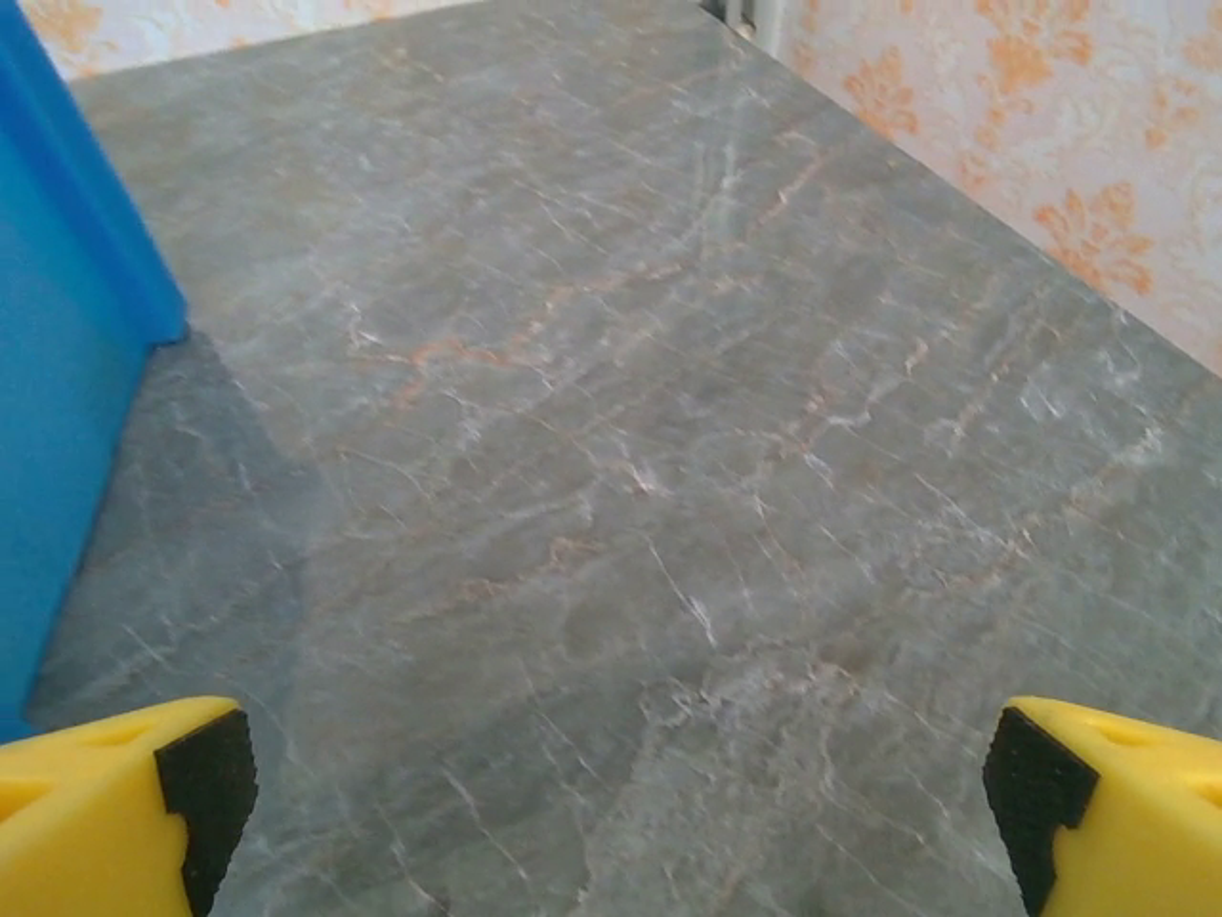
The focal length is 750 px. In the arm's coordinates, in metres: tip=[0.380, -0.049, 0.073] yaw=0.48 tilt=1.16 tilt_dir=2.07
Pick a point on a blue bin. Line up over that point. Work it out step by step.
Blue bin: pixel (90, 297)
Going straight down, the gripper lands at: (634, 847)
Error right in the picture: about -0.137 m
Error up in the picture: about 0.120 m
Picture right, in the arm's axes = (cos(yaw), sin(yaw)) = (cos(0.48), sin(0.48)) = (0.887, 0.462)
Picture up, in the arm's axes = (-sin(yaw), cos(yaw)) = (-0.462, 0.887)
Move = error right * picture right + error up * picture up = -0.137 * (0.887, 0.462) + 0.120 * (-0.462, 0.887) = (-0.177, 0.043) m
New position = tip + move = (0.380, -0.049) + (-0.177, 0.043) = (0.203, -0.006) m
Length of the move = sqrt((-0.177)^2 + 0.043^2) = 0.182 m
Lined up already (within 0.02 m)? 0.182 >= 0.02, so no
